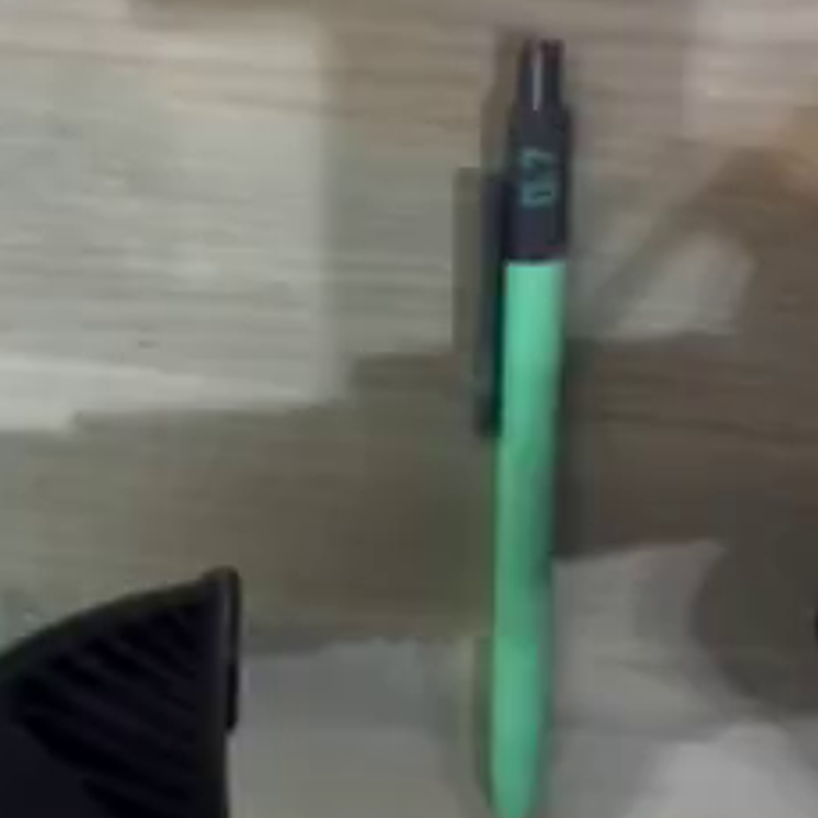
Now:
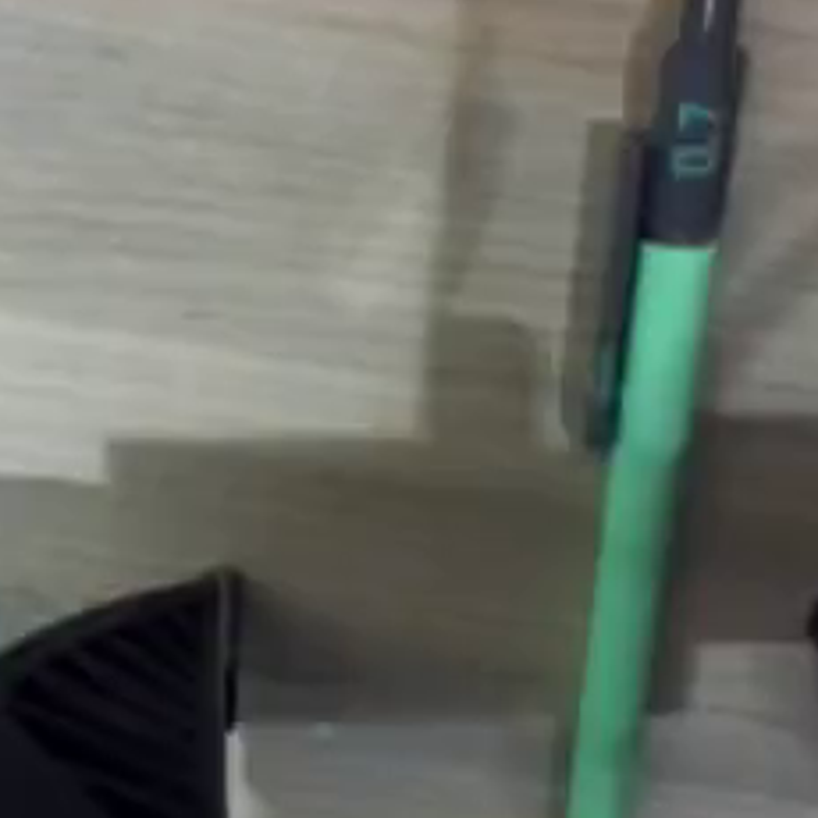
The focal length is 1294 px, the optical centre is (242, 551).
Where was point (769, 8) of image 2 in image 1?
[585, 74]
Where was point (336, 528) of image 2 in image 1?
[272, 520]
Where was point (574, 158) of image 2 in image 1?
[447, 199]
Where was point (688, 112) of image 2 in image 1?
[529, 156]
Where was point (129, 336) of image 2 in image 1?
[90, 364]
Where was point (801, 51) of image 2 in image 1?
[613, 106]
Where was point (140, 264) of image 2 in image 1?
[96, 303]
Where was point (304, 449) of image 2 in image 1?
[241, 453]
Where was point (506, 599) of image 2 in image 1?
[421, 574]
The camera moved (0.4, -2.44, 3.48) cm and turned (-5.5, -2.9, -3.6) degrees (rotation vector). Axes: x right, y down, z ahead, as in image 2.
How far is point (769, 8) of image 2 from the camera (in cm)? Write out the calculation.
Same point in image 1: (585, 74)
Lens distortion: small
Corrected for the turn = (585, 74) rotated by (5.5, 2.9, 3.6) degrees = (707, -55)
Parallax in y = -55 - 8 = -63 px
Pixels from centre = -55 - 551 = -606 px
Depth = (focal length * move down - pixels from centre * move ahead) / parallax = (1294 * (-2.44) - (-606) * 3.48) / (-63) = (-3157.36 - (-2108.88)) / (-63) = -1048.48 / (-63) = 16.6 cm
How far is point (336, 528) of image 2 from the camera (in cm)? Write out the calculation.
Same point in image 1: (272, 520)
Lens distortion: small
Corrected for the turn = (272, 520) rotated by (5.5, 2.9, 3.6) degrees = (344, 399)
Parallax in y = 399 - 528 = -129 px
Pixels from centre = 399 - 551 = -152 px
Depth = (focal length * move down - pixels from centre * move ahead) / parallax = (1294 * (-2.44) - (-152) * 3.48) / (-129) = (-3157.36 - (-528.96)) / (-129) = -2628.4 / (-129) = 20.4 cm
